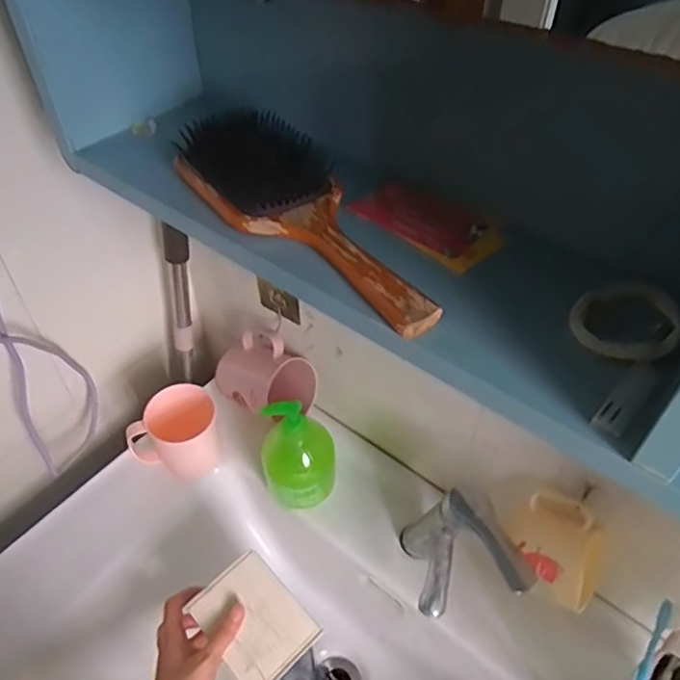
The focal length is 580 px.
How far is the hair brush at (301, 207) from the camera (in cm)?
37.4
